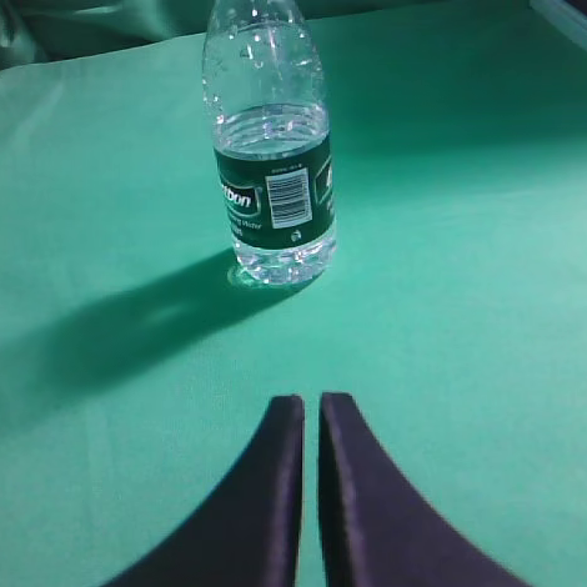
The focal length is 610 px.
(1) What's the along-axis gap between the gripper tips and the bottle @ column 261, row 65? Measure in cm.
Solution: Approx. 19.4 centimeters.
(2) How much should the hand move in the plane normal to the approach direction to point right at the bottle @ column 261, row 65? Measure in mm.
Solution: The gripper should go 22 millimeters left and 63 millimeters up.
